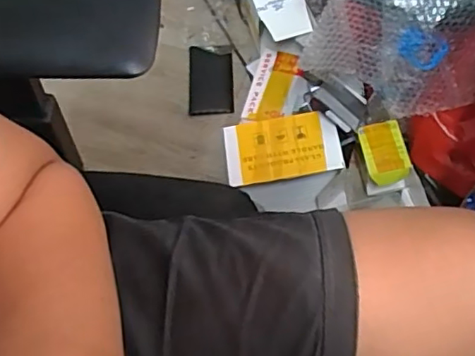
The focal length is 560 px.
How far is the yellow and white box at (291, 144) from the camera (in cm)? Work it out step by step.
Opposite edges: (225, 157), (339, 140)
Actual size ~ 19.9 cm
Apparent size = sqrt((339 - 225)**2 + (157 - 140)**2) = 115 px
Depth = focal length * actual size / apparent size = 560 * 19.9 / 115 = 96.9 cm
